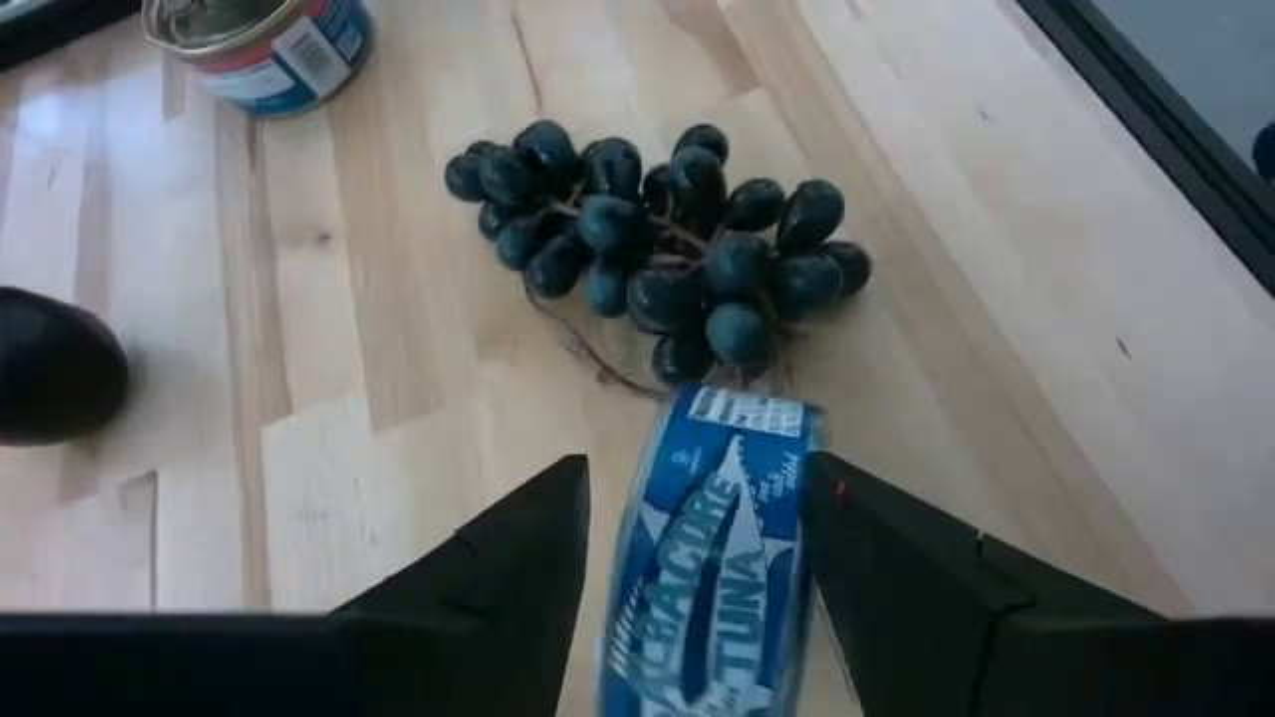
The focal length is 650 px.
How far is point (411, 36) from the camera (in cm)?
30.2
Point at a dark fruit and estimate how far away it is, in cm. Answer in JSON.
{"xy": [48, 369], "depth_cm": 22.4}
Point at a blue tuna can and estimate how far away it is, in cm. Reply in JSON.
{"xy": [712, 536], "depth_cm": 10.9}
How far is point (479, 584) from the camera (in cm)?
6.3
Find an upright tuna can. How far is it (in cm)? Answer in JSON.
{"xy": [261, 36], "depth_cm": 26.4}
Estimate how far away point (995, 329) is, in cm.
19.5
